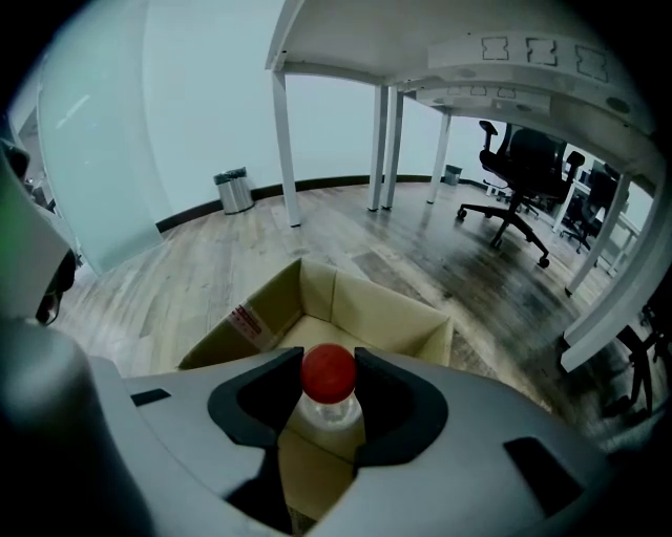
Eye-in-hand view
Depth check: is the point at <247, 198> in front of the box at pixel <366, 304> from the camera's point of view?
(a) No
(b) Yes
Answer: (a)
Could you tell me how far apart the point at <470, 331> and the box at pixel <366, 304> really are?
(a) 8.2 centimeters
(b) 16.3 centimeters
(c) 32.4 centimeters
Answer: (c)
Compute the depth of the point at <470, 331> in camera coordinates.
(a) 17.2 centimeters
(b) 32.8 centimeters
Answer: (b)
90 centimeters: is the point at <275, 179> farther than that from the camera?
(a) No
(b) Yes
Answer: (b)
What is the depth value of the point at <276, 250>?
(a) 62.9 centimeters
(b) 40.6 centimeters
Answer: (a)
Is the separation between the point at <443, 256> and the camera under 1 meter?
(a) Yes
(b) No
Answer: (a)
